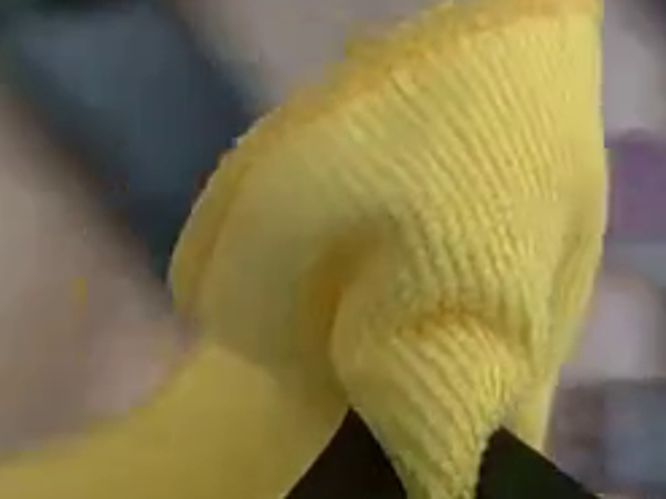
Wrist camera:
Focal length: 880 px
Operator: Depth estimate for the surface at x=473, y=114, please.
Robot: approx. 3.6 in
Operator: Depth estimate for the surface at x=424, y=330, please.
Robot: approx. 3.3 in
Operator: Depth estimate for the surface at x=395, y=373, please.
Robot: approx. 3.2 in
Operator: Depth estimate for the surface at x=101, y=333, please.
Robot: approx. 9.8 in
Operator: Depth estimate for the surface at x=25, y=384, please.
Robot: approx. 9.0 in
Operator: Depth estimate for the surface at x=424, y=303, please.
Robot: approx. 3.3 in
